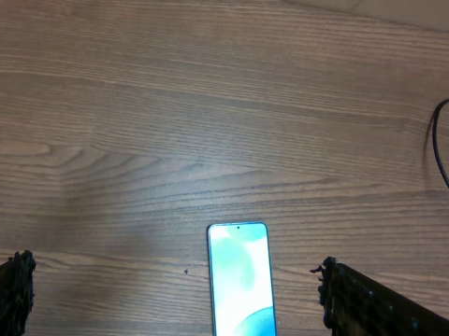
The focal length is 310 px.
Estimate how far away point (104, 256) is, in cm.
35.1
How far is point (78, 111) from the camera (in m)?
0.37
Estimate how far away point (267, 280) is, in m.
0.37
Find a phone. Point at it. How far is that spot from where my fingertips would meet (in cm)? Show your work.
Where the fingertips would meet: pixel (177, 276), depth: about 9.5 cm
Phone: pixel (238, 239), depth: about 37.0 cm
Forward = object depth - fingertip depth = 37.0 - 9.5 = 27.5 cm
Right of the fingertips: about 7.2 cm
Down from the fingertips: about 5.2 cm
Distance = sqrt(forward^2 + right^2 + down^2) = sqrt(27.5^2 + 7.2^2 + 5.2^2) = 28.9 cm
